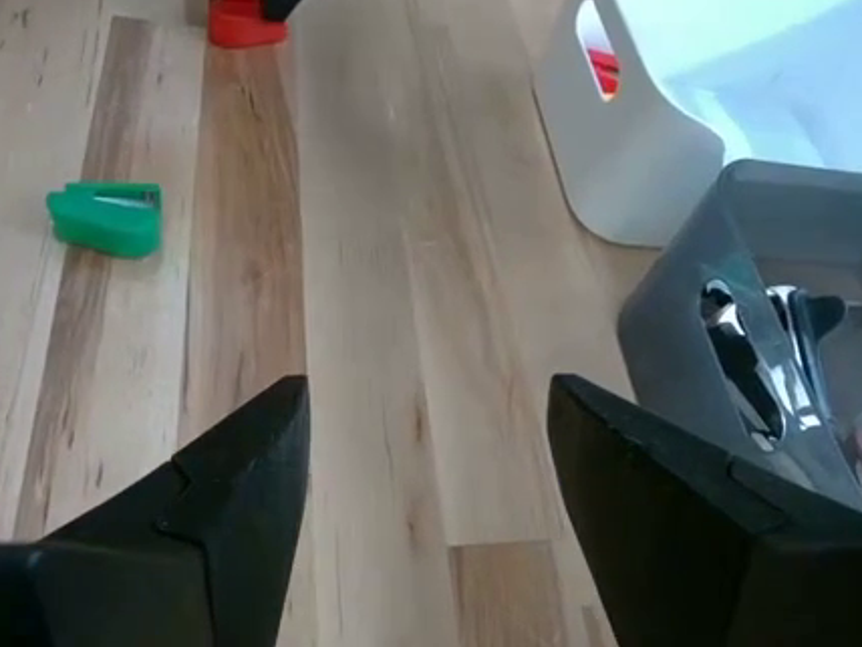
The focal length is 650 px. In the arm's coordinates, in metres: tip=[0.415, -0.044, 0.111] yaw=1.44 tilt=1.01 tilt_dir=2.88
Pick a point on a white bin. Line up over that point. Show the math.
White bin: pixel (760, 43)
Going straight down, the gripper lands at: (334, 568)
Error right in the picture ≈ 0.225 m
Error up in the picture ≈ 0.280 m
Picture right, in the arm's axes = (cos(yaw), sin(yaw)) = (cos(1.44), sin(1.44)) = (0.130, 0.991)
Picture up, in the arm's axes = (-sin(yaw), cos(yaw)) = (-0.991, 0.130)
Move = error right × picture right + error up × picture up = 0.225 × (0.130, 0.991) + 0.280 × (-0.991, 0.130) = (-0.248, 0.259) m
Goal = tip + move = (0.415, -0.044) + (-0.248, 0.259) = (0.167, 0.215) m
Length of the move = √((-0.248)² + 0.259²) = 0.359 m
Lined up before the move (within 0.02 m)? 0.359 ≥ 0.02, so no
